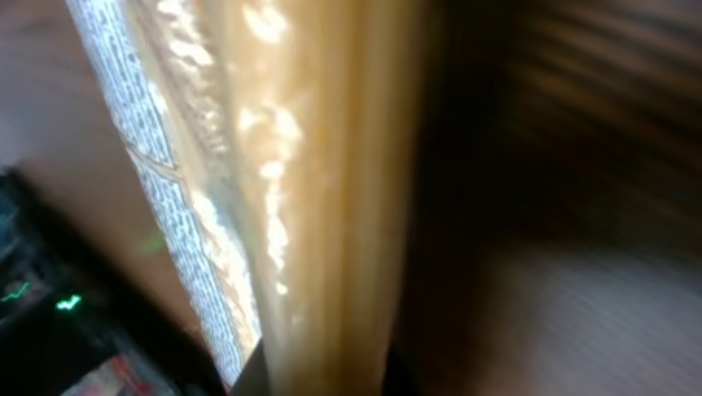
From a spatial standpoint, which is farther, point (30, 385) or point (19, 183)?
point (19, 183)

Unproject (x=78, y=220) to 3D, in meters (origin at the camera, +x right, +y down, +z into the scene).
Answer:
(-0.183, 0.015, 0.331)

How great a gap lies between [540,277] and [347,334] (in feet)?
0.151

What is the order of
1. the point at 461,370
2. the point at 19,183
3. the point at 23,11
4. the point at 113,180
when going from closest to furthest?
the point at 461,370 < the point at 23,11 < the point at 113,180 < the point at 19,183

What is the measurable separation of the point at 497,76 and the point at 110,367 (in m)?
0.356

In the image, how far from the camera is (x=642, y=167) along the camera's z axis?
0.070 meters

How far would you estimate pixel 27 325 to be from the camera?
0.311 meters

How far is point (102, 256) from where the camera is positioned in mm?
339

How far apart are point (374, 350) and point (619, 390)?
58 millimetres

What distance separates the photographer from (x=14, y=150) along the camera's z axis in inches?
13.66

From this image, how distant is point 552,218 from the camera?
85mm

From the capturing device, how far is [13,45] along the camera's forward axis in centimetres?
22.0

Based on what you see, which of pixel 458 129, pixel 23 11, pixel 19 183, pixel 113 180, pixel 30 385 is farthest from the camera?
pixel 19 183

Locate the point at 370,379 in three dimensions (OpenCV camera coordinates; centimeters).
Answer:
(0.3, 2.5, 6.9)

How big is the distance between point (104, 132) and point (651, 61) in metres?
0.197

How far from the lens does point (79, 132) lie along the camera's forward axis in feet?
0.735

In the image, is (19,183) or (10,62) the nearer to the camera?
(10,62)

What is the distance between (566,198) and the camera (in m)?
0.081

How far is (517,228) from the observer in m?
0.091

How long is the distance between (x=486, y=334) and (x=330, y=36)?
0.283ft

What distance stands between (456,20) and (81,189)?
26.6 centimetres

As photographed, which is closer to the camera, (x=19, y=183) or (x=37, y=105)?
(x=37, y=105)

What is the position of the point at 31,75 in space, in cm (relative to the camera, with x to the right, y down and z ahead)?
(-14.8, -5.7, 22.5)
